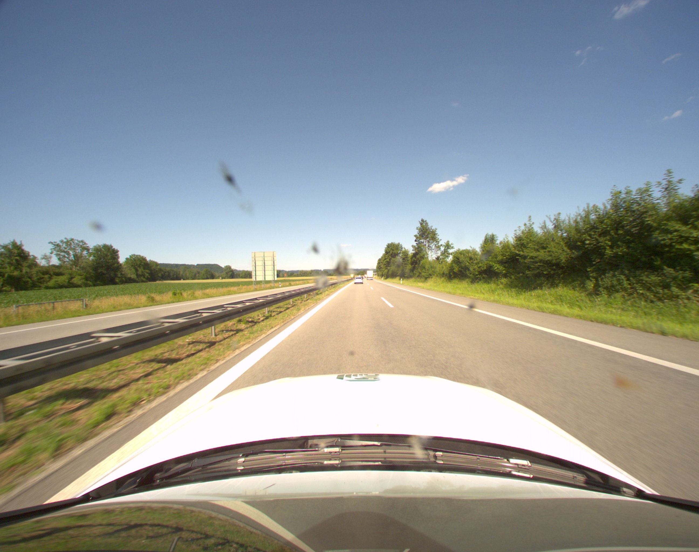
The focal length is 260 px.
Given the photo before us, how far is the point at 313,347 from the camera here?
5.69m

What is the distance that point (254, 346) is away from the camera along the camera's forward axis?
5.74 meters

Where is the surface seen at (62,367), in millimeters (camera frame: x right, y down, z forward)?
(-3374, 1066, 3025)

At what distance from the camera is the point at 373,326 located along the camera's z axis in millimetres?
7884

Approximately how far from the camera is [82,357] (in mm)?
3272

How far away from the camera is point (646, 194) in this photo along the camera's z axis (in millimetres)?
10671

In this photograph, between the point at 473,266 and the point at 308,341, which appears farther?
the point at 473,266

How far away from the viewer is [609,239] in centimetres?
1188

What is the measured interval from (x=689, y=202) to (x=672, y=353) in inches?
318

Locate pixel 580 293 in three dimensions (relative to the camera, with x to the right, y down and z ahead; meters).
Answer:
(11.22, 0.93, 12.98)

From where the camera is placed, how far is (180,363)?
15.1 feet

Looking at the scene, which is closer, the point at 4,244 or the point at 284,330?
the point at 284,330

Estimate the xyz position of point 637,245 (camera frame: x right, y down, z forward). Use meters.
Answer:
(11.64, -1.16, 10.76)

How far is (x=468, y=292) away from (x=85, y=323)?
23.1 metres

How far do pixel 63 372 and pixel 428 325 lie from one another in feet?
24.8

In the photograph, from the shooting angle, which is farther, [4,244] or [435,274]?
[4,244]

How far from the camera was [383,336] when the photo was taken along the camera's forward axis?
6693 millimetres

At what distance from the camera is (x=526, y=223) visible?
1855cm

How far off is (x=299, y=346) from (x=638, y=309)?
12471mm

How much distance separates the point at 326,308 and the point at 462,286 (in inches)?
793

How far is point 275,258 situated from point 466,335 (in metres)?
50.7

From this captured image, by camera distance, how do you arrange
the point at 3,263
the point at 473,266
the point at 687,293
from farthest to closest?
1. the point at 3,263
2. the point at 473,266
3. the point at 687,293

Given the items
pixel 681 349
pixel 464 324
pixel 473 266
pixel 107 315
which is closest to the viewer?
pixel 681 349
